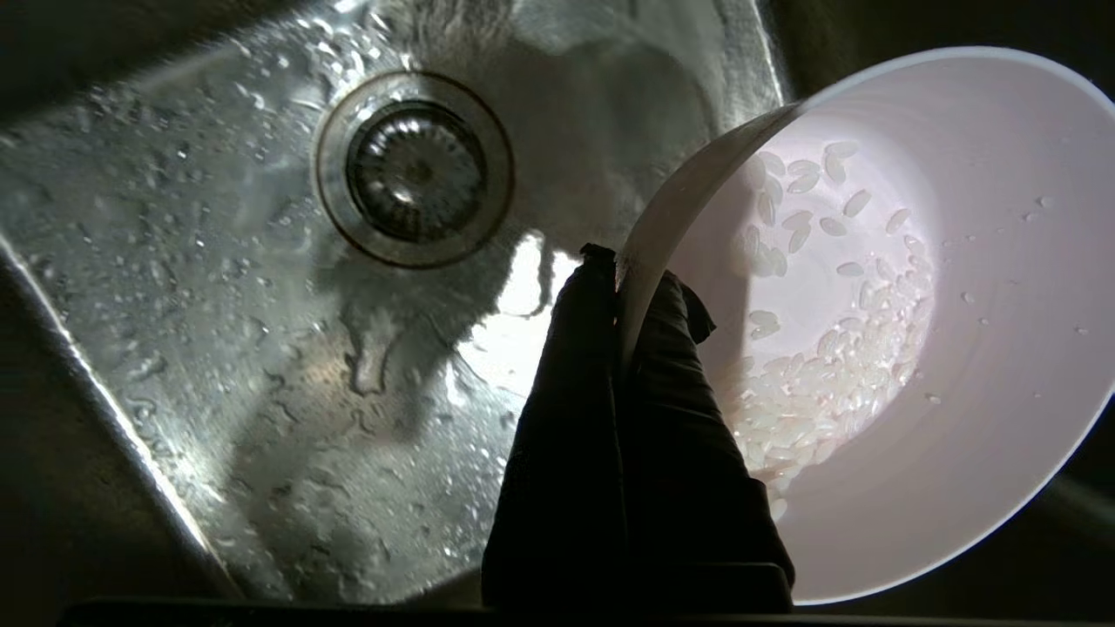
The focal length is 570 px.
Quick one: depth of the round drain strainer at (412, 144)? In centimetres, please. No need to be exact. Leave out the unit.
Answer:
33
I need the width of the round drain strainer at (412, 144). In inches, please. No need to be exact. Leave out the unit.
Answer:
4
